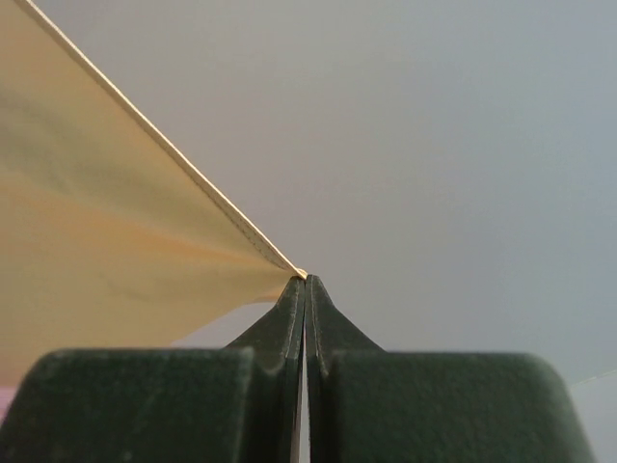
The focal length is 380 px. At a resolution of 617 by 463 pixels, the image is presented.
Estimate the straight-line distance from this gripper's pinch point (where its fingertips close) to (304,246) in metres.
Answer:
0.427

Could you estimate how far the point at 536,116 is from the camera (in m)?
0.483

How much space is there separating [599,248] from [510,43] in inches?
11.90

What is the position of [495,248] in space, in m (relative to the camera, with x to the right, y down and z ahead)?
(0.265, 0.018, 0.536)

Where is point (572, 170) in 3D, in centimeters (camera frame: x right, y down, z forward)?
(34.8, -8.7, 49.6)

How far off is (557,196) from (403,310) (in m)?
0.266

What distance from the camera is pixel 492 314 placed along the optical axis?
0.567 m

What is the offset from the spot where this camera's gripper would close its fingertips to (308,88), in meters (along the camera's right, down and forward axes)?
(0.001, -0.216, 0.354)

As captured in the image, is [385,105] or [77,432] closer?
[77,432]

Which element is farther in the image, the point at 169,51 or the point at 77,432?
the point at 169,51

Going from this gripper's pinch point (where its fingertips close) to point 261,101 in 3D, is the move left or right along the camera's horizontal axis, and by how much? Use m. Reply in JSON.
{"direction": "left", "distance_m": 0.063}

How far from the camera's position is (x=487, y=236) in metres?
0.533

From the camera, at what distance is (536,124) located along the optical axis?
0.486 metres

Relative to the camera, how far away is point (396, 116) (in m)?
0.501

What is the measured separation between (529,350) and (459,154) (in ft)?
1.067

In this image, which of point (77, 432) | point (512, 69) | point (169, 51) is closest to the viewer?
point (77, 432)

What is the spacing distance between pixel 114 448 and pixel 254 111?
0.531m

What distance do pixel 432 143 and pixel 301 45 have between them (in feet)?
0.703

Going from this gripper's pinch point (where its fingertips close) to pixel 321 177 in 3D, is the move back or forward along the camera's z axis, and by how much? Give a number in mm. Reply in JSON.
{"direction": "forward", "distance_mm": 390}

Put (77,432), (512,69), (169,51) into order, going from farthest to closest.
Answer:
(169,51)
(512,69)
(77,432)

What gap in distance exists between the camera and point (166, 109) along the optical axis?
1.758ft

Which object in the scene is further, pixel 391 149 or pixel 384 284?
pixel 384 284

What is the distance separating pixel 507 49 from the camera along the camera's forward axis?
466mm

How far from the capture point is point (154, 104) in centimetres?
53.6

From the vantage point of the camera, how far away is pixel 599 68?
46.2 centimetres

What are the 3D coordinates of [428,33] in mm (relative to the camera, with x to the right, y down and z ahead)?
(149, -252, 468)

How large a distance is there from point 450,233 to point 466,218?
0.030 meters
